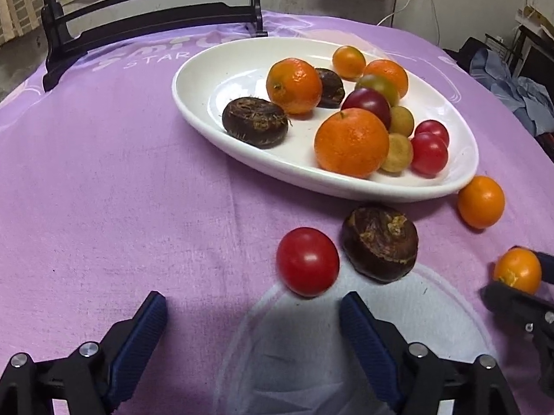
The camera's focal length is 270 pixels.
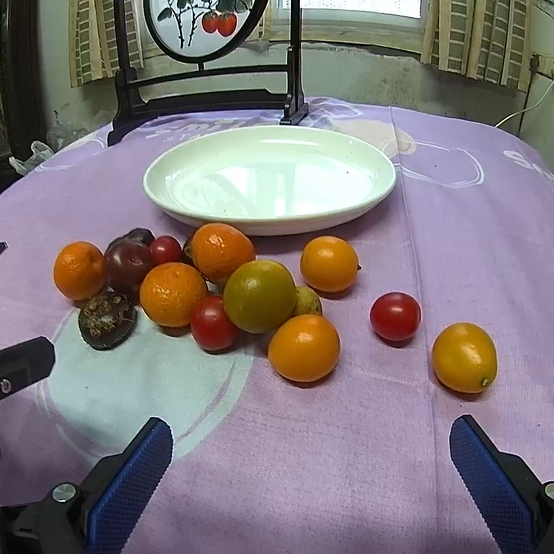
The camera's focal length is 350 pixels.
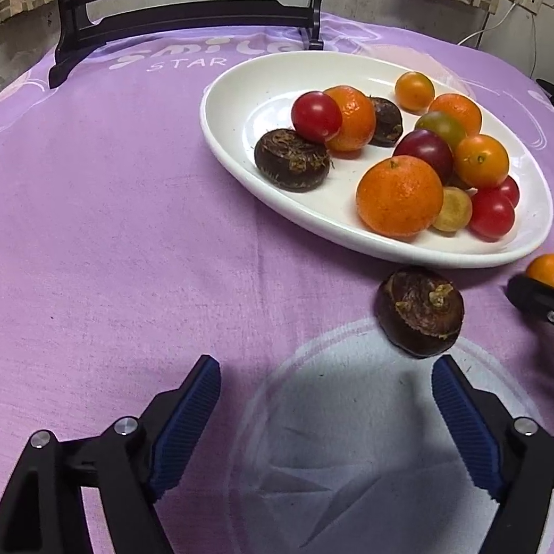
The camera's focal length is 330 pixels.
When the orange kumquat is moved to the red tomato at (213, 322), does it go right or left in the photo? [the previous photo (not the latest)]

left

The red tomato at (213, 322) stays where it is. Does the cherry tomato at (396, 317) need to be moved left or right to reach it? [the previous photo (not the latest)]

left

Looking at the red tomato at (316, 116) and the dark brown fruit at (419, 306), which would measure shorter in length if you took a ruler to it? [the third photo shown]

the red tomato

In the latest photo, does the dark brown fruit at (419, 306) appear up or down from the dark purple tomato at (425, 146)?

down

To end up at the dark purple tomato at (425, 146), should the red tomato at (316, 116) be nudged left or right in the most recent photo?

right

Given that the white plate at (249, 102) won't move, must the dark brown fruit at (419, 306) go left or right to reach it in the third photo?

left

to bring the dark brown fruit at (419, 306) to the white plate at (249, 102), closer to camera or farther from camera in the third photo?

farther

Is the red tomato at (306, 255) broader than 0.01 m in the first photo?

yes

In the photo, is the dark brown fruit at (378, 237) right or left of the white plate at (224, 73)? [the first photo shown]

right

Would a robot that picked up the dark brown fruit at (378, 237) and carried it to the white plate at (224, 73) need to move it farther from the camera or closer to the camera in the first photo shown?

farther

